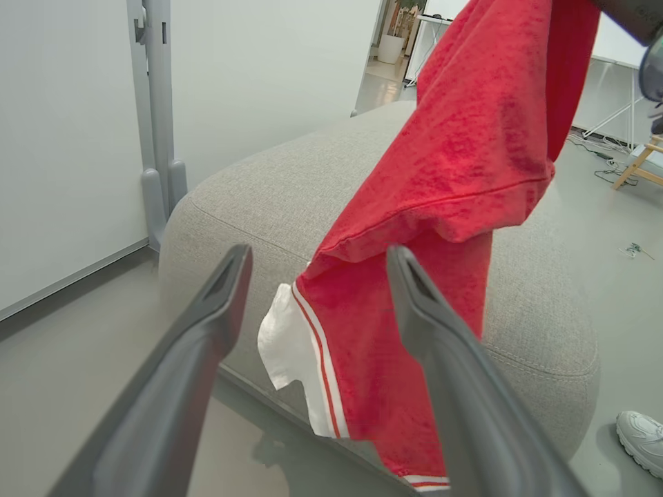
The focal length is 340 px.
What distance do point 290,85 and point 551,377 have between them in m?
0.938

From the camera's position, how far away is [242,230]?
1.307 ft

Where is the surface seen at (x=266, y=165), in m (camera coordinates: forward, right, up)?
(0.496, -0.096, 0.126)

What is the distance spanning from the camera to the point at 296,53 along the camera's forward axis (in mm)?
924

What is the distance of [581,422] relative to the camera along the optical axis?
0.329m

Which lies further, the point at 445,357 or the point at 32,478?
the point at 32,478

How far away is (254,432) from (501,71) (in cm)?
56.0

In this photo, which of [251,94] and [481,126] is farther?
[251,94]

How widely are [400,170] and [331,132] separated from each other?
0.536m

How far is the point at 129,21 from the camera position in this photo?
1.641 ft

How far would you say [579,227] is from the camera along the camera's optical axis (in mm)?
1540

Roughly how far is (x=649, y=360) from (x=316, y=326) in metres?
1.073

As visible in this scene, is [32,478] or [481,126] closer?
[481,126]

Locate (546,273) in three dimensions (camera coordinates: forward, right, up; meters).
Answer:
(0.407, 0.253, -0.029)

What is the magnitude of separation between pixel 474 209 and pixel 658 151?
267.9cm

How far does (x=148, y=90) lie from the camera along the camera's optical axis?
22.97 inches

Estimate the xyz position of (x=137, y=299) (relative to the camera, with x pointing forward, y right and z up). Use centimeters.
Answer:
(67.3, -40.4, -10.7)

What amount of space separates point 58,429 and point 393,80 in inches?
174.08

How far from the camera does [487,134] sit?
16.7 centimetres

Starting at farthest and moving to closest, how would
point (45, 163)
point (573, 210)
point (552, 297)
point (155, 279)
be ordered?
1. point (573, 210)
2. point (155, 279)
3. point (45, 163)
4. point (552, 297)

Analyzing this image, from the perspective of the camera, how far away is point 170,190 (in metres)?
0.726

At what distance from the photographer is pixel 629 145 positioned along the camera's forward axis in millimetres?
3190

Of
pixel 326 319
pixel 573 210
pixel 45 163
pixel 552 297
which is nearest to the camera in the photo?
pixel 326 319
